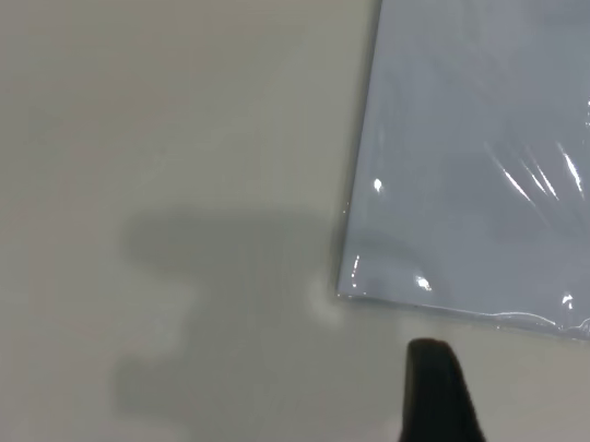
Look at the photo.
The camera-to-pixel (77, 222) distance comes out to 32.2 centimeters.
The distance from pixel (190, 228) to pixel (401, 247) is 10.3 centimeters.
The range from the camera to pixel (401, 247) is 32.6 centimeters.
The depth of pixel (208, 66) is 33.3 centimeters.
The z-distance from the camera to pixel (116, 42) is 33.2 centimeters.
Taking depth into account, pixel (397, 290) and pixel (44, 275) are 16.7 centimeters apart.
